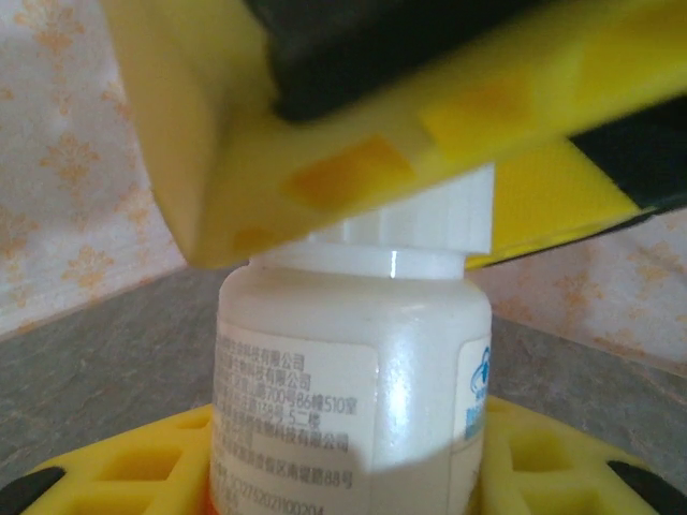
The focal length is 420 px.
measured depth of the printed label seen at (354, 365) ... 5 cm
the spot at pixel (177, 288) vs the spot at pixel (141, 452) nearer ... The spot at pixel (141, 452)
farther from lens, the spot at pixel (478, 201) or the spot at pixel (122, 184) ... The spot at pixel (122, 184)
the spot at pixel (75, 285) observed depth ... 47 cm
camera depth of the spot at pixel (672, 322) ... 52 cm
